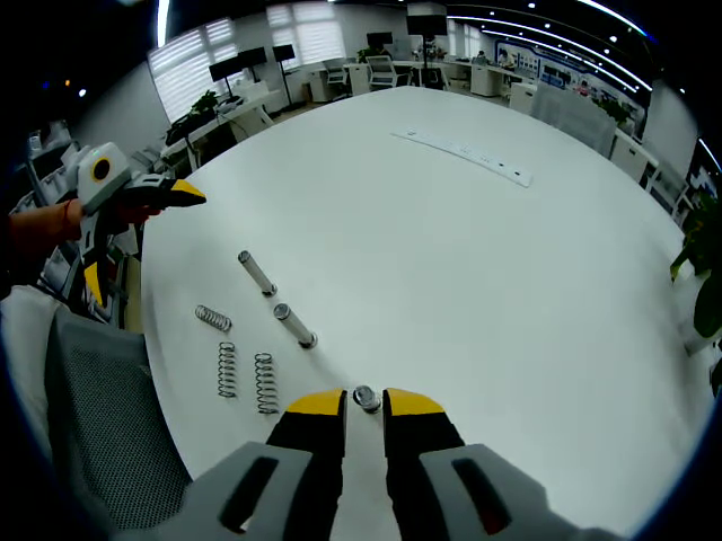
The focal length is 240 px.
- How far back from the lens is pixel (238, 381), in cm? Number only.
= 17.9
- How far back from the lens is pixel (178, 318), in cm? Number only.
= 22.8
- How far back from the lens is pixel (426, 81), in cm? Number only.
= 264.6
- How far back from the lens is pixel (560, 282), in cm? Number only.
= 19.5
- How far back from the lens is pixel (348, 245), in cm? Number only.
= 25.7
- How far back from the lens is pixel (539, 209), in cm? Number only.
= 26.3
